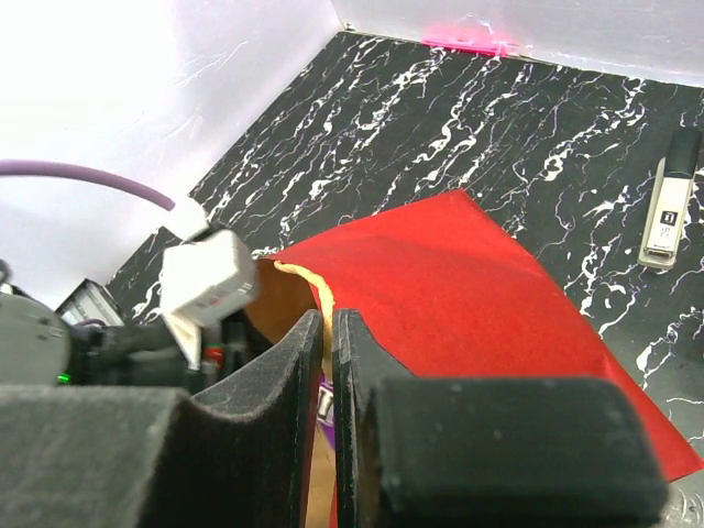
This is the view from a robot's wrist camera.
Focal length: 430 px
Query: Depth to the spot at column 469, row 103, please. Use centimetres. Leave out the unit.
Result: 66.8
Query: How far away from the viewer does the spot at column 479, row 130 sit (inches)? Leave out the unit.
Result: 25.0
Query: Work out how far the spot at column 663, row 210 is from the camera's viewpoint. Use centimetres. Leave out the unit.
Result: 43.5
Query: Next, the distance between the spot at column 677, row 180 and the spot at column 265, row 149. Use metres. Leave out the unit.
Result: 0.626
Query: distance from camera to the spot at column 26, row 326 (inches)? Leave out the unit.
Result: 7.7
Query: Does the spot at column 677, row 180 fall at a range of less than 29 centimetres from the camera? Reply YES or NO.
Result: NO
